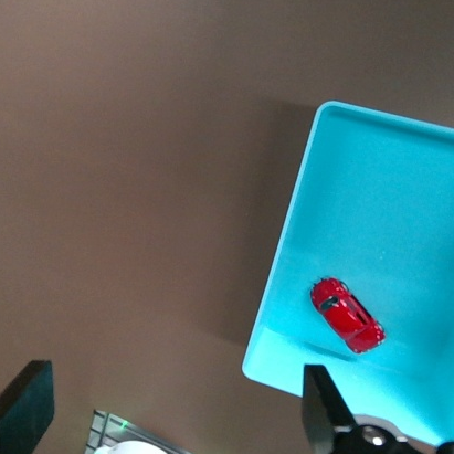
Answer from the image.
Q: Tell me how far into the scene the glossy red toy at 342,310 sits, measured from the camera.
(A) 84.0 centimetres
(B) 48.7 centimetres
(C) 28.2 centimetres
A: B
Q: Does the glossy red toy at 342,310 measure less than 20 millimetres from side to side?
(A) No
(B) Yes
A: A
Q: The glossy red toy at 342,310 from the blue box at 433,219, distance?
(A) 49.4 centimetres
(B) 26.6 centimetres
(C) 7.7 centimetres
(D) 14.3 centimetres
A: D
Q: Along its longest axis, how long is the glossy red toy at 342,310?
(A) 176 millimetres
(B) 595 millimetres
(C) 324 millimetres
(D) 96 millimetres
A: D
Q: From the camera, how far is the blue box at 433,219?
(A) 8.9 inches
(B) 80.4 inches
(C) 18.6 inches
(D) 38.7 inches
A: C
